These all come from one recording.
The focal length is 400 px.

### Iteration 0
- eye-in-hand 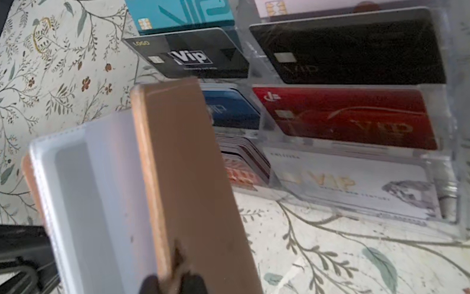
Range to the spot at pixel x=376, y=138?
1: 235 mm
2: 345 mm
1

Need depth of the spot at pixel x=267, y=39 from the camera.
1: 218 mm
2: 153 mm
1

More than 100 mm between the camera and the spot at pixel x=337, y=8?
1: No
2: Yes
2


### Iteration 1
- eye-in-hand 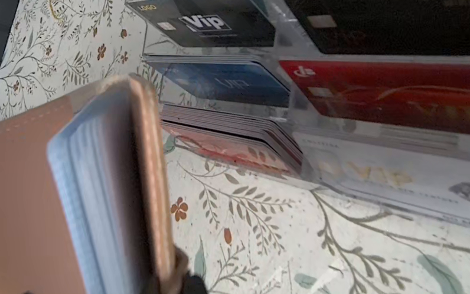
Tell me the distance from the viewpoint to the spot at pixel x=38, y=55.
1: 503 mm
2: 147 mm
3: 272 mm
1

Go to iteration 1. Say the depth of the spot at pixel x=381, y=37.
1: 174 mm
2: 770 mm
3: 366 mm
1

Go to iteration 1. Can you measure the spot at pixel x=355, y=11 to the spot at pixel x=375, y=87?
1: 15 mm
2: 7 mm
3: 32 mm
3

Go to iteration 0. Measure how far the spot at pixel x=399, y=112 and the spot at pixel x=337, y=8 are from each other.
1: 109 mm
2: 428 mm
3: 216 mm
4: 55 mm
4

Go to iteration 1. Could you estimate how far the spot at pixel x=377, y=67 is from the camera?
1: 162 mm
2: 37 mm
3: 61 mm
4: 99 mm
1

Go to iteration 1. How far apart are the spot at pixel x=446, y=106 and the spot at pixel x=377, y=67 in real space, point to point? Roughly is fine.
32 mm.

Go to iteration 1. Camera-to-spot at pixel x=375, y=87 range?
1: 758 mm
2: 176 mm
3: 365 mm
2

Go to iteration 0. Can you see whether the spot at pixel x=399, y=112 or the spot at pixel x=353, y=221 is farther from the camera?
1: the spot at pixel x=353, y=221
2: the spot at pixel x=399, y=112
1

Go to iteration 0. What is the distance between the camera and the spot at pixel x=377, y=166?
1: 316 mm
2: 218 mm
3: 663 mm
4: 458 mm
2

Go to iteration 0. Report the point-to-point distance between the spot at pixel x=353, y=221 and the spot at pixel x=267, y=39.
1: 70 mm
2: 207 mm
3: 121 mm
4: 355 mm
3

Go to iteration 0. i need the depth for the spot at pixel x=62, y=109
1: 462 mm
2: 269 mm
1

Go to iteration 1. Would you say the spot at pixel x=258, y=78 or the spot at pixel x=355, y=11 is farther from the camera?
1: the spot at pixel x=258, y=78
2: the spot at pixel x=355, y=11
1

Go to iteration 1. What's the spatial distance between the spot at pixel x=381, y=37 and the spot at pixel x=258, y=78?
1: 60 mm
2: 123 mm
1

